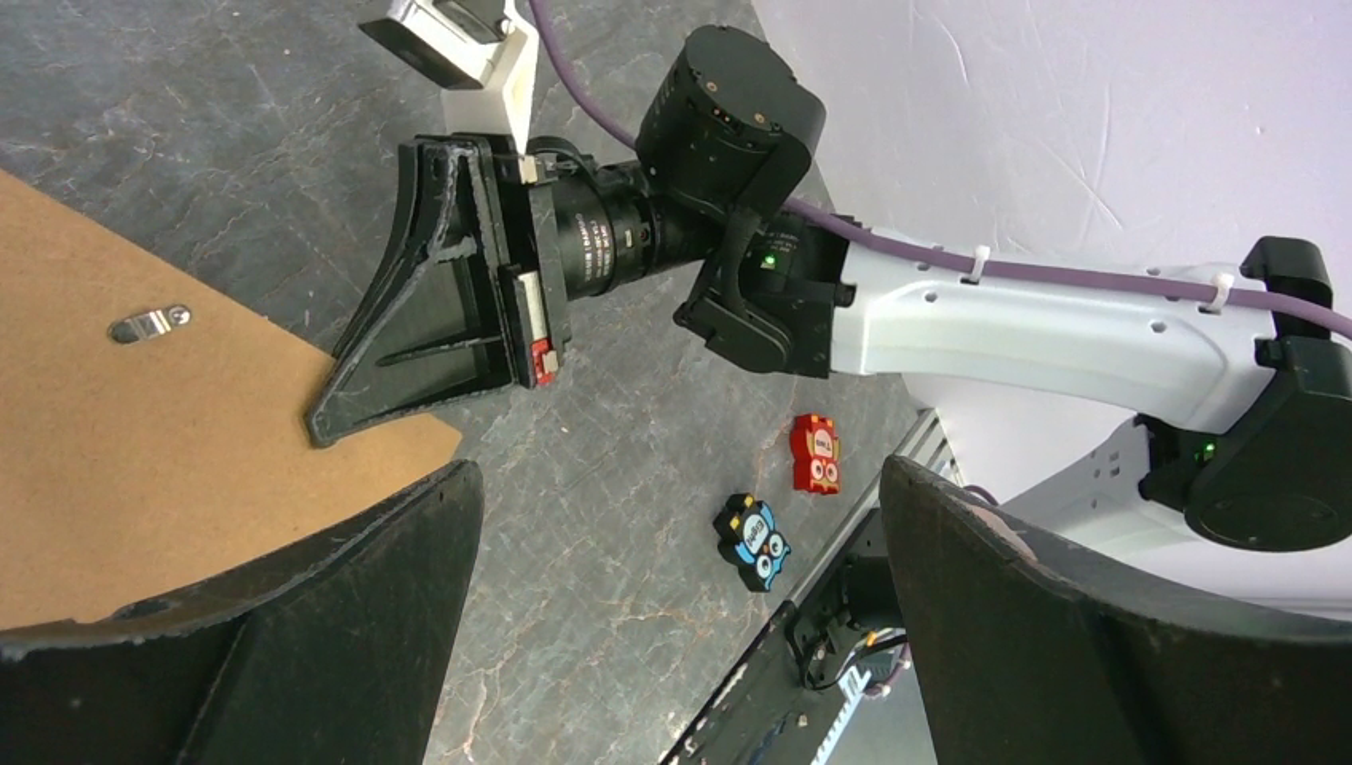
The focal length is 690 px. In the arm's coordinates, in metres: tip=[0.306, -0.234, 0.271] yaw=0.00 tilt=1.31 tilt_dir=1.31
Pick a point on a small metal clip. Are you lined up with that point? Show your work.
Small metal clip: at (157, 322)
Spot straight below the gripper: (302, 550)
Error right in the image ≈ -0.082 m
Error up in the image ≈ 0.060 m
Image right, in the arm's axes = (cos(yaw), sin(yaw)) = (cos(0.00), sin(0.00)) = (1.000, 0.000)
Image up, in the arm's axes = (-sin(yaw), cos(yaw)) = (0.000, 1.000)
Move = error right × image right + error up × image up = -0.082 × (1.000, 0.000) + 0.060 × (0.000, 1.000) = (-0.082, 0.060) m
Target = tip + move = (0.306, -0.234) + (-0.082, 0.060) = (0.224, -0.174) m
Length of the move = √((-0.082)² + 0.060²) = 0.102 m
Lined up (within 0.02 m)? 0.102 ≥ 0.02, so no
